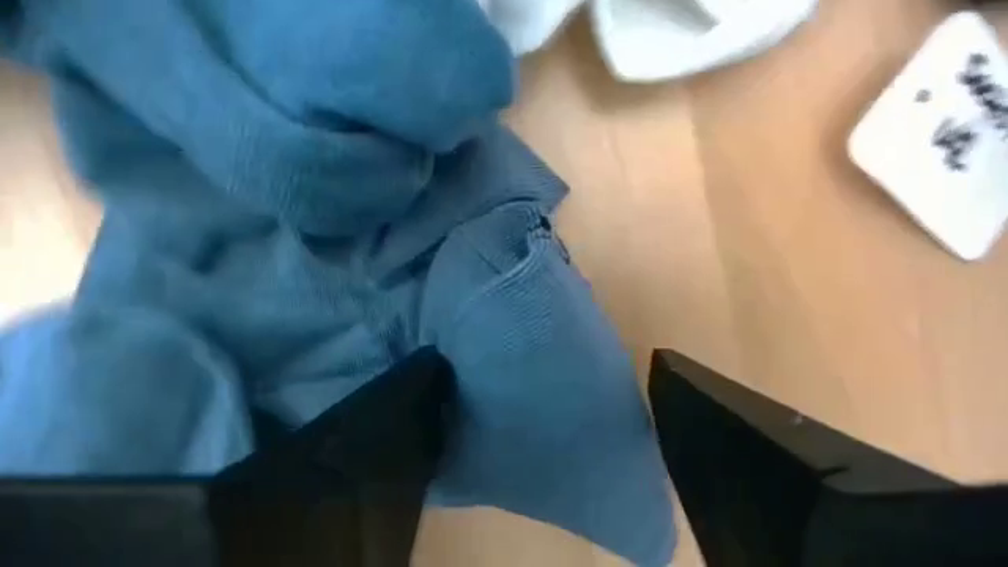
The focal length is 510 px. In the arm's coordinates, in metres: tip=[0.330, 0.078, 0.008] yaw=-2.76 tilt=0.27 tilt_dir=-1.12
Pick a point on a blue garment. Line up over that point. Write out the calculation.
Blue garment: pixel (520, 370)
Spot straight below the gripper: (556, 372)
Gap right in the image ≈ -0.008 m
Gap up in the image ≈ 0.005 m
Image right, in the arm's axes = (cos(yaw), sin(yaw)) = (cos(-2.76), sin(-2.76)) = (-0.928, -0.372)
Image up, in the arm's axes = (-sin(yaw), cos(yaw)) = (0.372, -0.928)
Move = gap right × image right + gap up × image up = -0.008 × (-0.928, -0.372) + 0.005 × (0.372, -0.928) = (0.009, -0.002) m
Target = tip + move = (0.330, 0.078) + (0.009, -0.002) = (0.339, 0.076) m
Distance to move = √(0.009² + (-0.002)²) = 0.009 m
Lined up to begin with (within 0.02 m)? 0.009 < 0.02, so yes
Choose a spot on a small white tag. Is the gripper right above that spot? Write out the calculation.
Small white tag: pixel (944, 134)
Spot straight below the gripper: (556, 372)
Gap right in the image ≈ 0.091 m
Gap up in the image ≈ 0.054 m
Image right, in the arm's axes = (cos(yaw), sin(yaw)) = (cos(-2.76), sin(-2.76)) = (-0.928, -0.372)
Image up, in the arm's axes = (-sin(yaw), cos(yaw)) = (0.372, -0.928)
Move = gap right × image right + gap up × image up = 0.091 × (-0.928, -0.372) + 0.054 × (0.372, -0.928) = (-0.064, -0.084) m
Target = tip + move = (0.330, 0.078) + (-0.064, -0.084) = (0.266, -0.006) m
Distance to move = √((-0.064)² + (-0.084)²) = 0.106 m
Lined up (within 0.02 m)? 0.106 ≥ 0.02, so no
